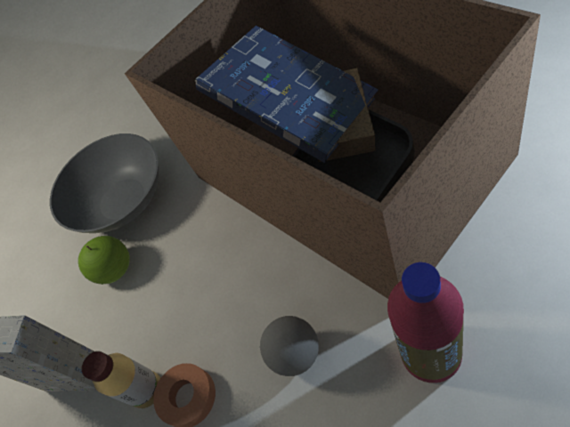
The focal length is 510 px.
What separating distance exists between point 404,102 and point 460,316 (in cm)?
38.6

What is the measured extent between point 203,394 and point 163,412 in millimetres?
51

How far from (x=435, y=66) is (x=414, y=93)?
74 mm

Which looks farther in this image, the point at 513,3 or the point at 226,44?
the point at 513,3

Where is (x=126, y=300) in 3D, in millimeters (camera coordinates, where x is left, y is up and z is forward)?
(222, -121, 715)

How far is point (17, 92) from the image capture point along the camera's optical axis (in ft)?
3.50

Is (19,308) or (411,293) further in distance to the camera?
(19,308)

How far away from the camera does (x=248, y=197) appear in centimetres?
68.4

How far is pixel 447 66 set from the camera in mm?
616

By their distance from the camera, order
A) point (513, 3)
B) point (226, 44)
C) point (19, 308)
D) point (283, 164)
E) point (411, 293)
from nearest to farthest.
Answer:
point (411, 293) → point (283, 164) → point (226, 44) → point (19, 308) → point (513, 3)

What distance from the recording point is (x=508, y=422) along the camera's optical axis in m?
0.51

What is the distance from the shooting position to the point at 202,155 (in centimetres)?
67.3

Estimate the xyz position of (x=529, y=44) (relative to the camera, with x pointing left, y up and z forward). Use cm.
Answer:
(-24.2, 16.7, 50.1)

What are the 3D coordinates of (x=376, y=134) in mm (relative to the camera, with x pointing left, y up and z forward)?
(-115, 99, 642)

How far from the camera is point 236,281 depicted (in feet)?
2.24

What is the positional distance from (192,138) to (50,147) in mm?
436

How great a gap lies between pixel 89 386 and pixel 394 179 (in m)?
0.45

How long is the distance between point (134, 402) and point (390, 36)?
54.4 cm

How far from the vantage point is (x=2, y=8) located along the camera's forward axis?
1.28 m

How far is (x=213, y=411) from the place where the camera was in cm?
59.8

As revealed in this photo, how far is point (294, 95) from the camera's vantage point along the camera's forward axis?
592 millimetres

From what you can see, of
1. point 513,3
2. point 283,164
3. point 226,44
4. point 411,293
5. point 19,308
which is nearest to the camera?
point 411,293

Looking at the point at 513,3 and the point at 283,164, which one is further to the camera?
the point at 513,3
